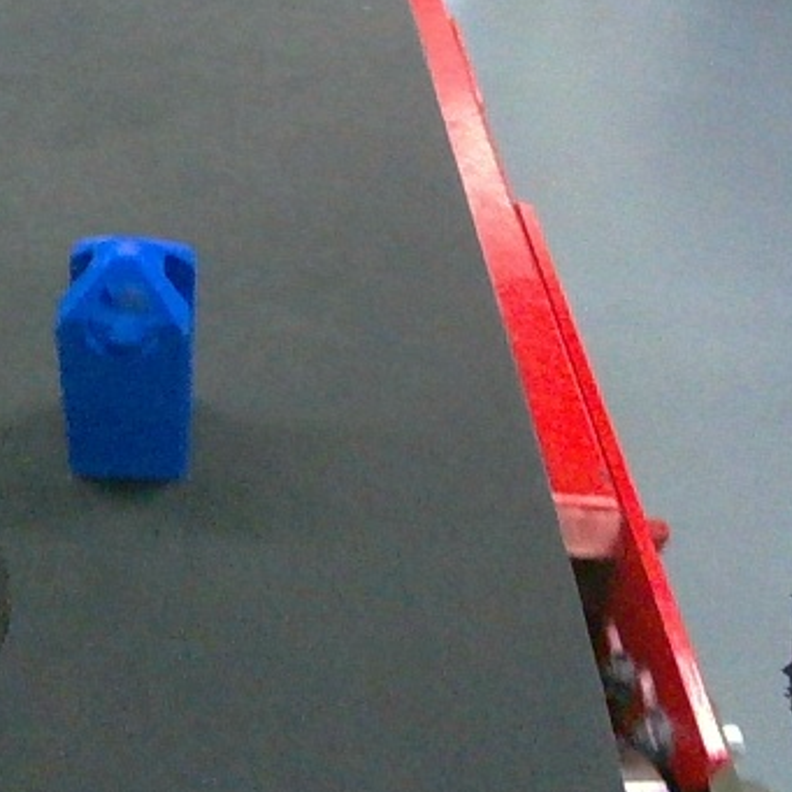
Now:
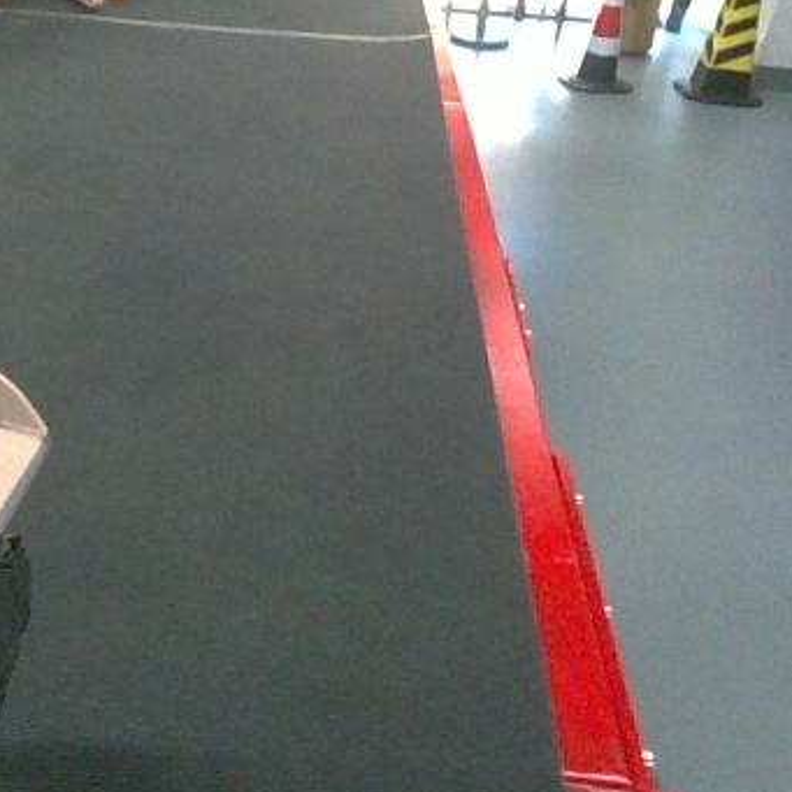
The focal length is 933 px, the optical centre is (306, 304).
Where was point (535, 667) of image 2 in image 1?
[518, 400]
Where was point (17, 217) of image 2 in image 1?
out of view
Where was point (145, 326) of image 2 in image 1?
[60, 77]
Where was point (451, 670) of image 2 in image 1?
[431, 405]
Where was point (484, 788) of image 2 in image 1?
[475, 514]
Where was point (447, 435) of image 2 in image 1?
[405, 184]
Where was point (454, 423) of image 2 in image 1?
[411, 173]
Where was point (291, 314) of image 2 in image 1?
[224, 68]
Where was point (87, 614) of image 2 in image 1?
[24, 361]
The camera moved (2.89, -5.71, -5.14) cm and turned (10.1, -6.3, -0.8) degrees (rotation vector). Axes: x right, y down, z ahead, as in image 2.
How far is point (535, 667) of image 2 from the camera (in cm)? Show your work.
Match in image 1: (518, 400)
Lens distortion: small
Without the rotation = (518, 400) rotated by (-10.1, 6.3, 0.8) degrees = (636, 581)
Parallax in x = 636 - 535 = 101 px
Pixels from centre = 636 - 306 = 330 px
Depth = (focal length * move right - pixels from centre * move ahead) / parallax = (933 * 2.89 - 330 * (-5.14)) / 101 = (2696.37 - (-1696.2)) / 101 = 4392.57 / 101 = 43.5 cm
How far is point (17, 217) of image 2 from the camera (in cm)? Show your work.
Match in image 1: out of view, so can't triangulate
Depth by eye: about 84.5 cm
